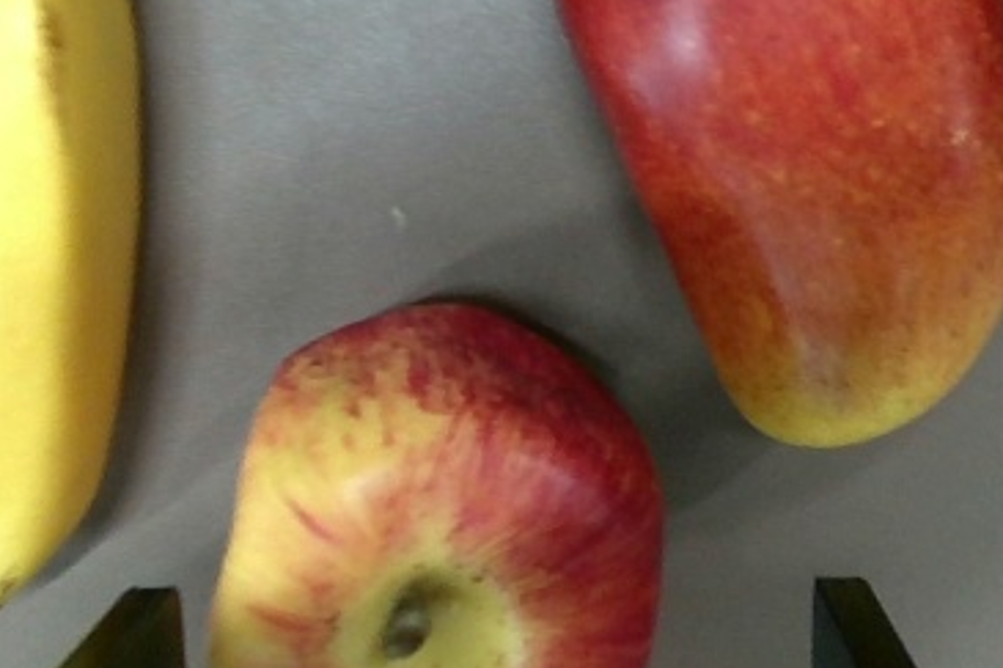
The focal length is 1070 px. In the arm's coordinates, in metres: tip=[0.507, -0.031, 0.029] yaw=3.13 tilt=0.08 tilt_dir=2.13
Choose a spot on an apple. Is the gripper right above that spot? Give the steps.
Apple: pixel (438, 592)
Spot straight below the gripper: (505, 607)
Offset right in the image ~ -0.008 m
Offset up in the image ~ 0.014 m
Image right, in the arm's axes = (cos(yaw), sin(yaw)) = (cos(3.13), sin(3.13)) = (-1.000, 0.012)
Image up, in the arm's axes = (-sin(yaw), cos(yaw)) = (-0.012, -1.000)
Move = offset right * image right + offset up * image up = -0.008 * (-1.000, 0.012) + 0.014 * (-0.012, -1.000) = (0.008, -0.014) m
Target = tip + move = (0.507, -0.031) + (0.008, -0.014) = (0.515, -0.045) m
Distance to move = sqrt(0.008**2 + (-0.014)**2) = 0.016 m
Lined up (within 0.02 m)? 0.016 < 0.02, so yes
